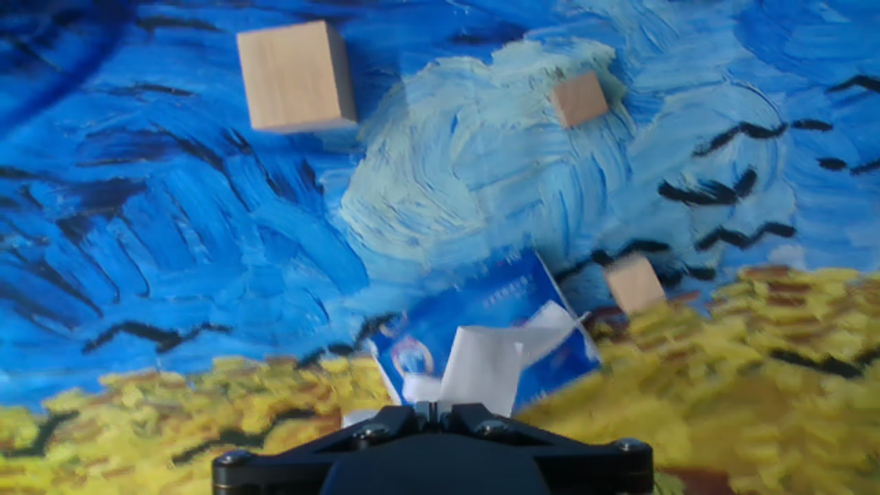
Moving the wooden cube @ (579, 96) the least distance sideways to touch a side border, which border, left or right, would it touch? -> right
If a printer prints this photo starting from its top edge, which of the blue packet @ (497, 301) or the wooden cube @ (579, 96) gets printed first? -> the wooden cube
